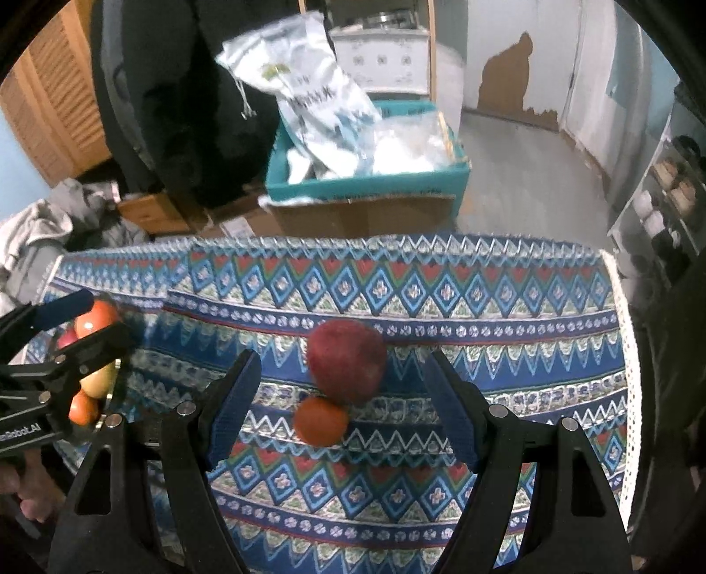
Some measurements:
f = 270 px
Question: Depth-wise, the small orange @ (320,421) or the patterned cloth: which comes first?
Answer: The small orange, I think.

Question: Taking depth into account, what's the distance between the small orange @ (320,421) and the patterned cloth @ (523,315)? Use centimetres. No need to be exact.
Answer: It's about 23 centimeters.

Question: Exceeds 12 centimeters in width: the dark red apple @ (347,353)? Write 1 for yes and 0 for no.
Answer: 0

